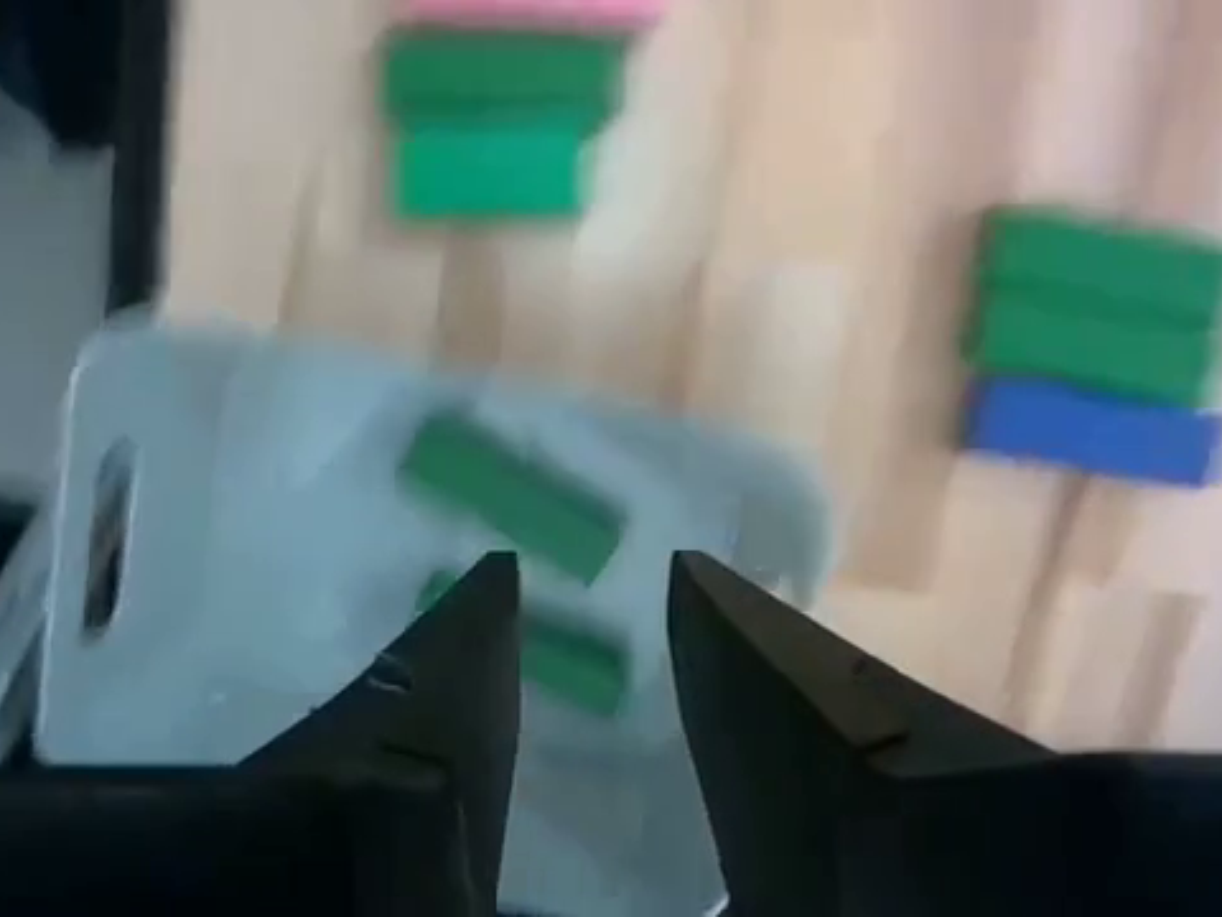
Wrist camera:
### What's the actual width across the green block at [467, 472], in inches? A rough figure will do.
1 in

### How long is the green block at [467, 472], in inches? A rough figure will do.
3 in

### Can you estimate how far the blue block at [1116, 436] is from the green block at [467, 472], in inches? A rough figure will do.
8 in

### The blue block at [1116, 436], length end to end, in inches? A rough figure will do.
3 in

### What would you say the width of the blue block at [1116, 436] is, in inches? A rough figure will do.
1 in

